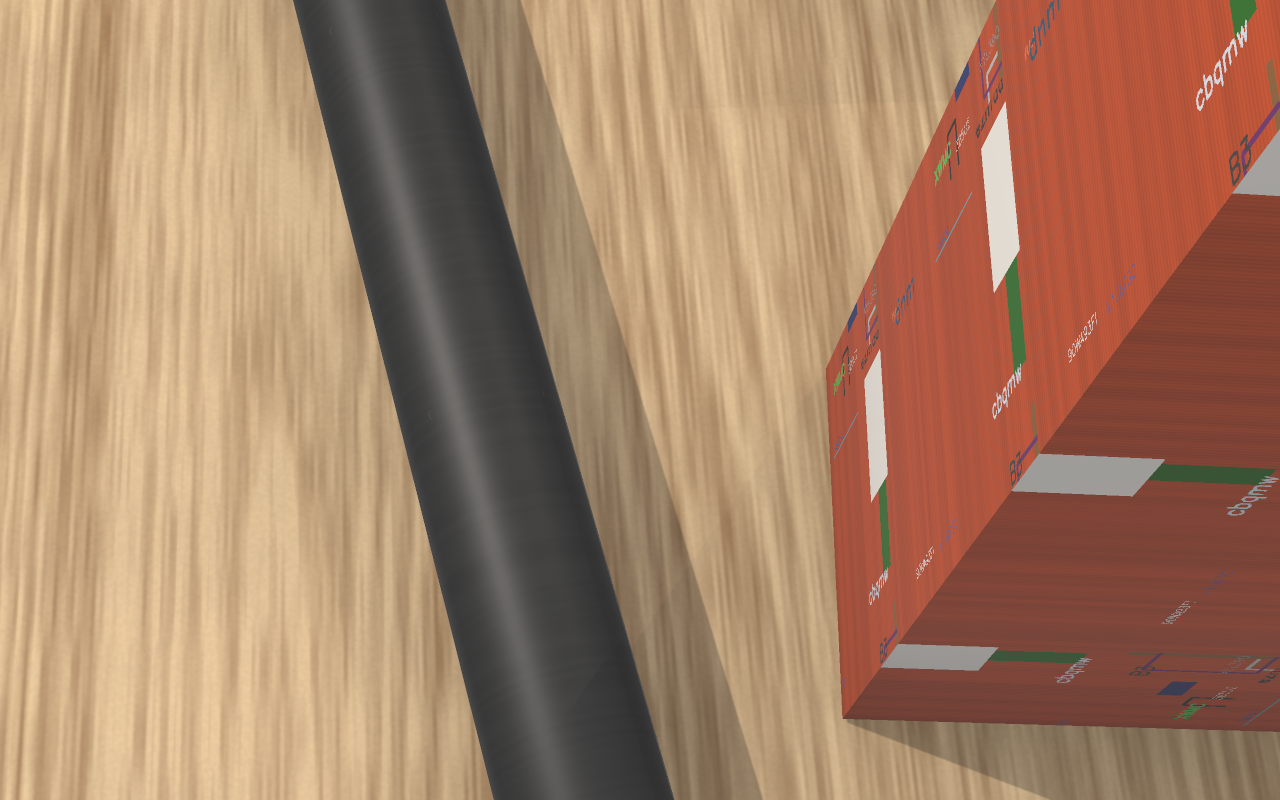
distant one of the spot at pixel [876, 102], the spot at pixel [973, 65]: spot at pixel [876, 102]
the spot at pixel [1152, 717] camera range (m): 0.313
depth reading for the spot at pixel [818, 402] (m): 0.336
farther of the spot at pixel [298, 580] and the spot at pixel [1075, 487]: spot at pixel [298, 580]
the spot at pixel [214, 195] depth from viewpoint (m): 0.339
